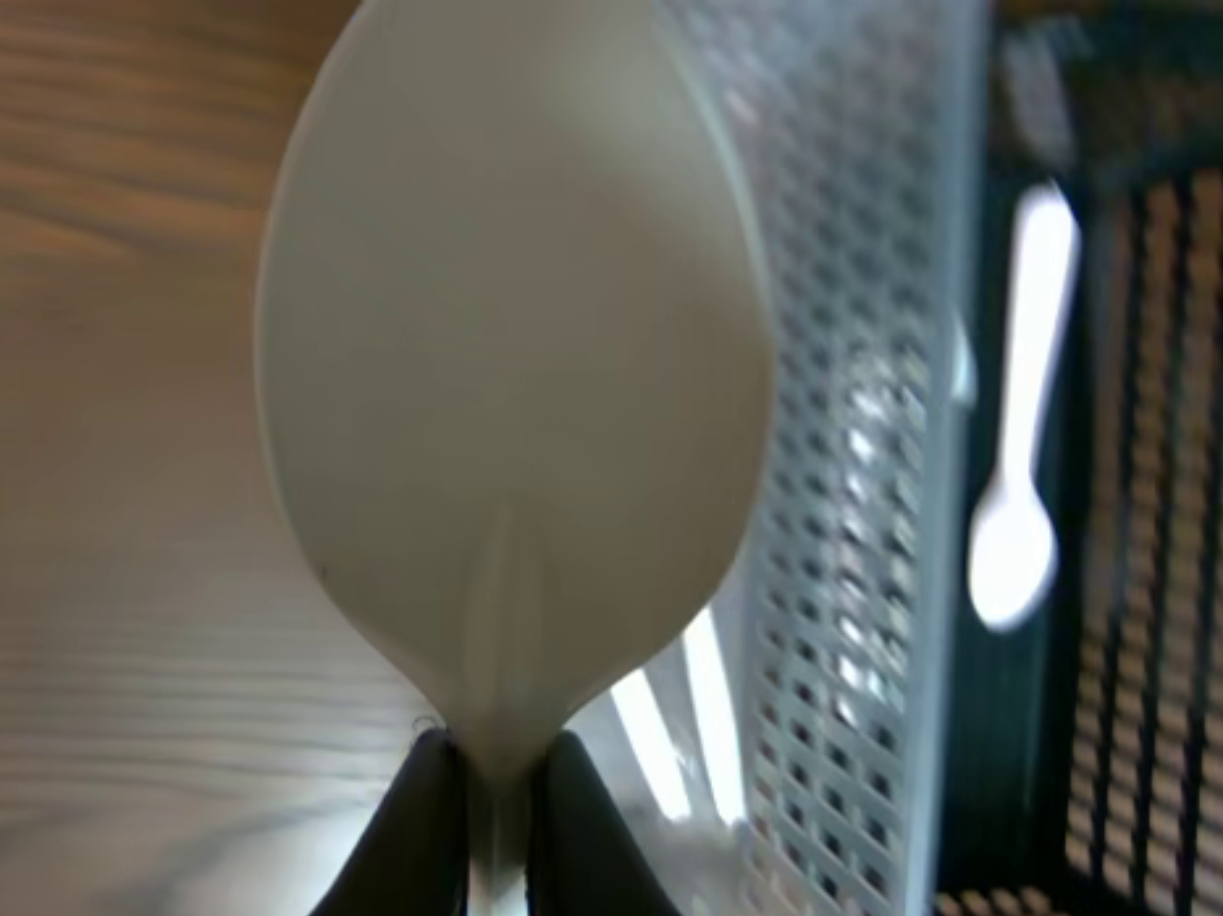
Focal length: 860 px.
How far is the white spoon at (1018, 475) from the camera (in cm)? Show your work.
Physical size ≈ 16.6 cm
Endpoints: (1007, 632), (1039, 187)
Size in the image = √((1039 - 1007)² + (632 - 187)²) = 446 px
Depth = focal length × physical size / size in the image = 860 × 16.6 / 446 = 32.0 cm
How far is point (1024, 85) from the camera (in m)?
0.263
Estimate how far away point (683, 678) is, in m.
0.307
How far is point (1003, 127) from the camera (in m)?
0.287
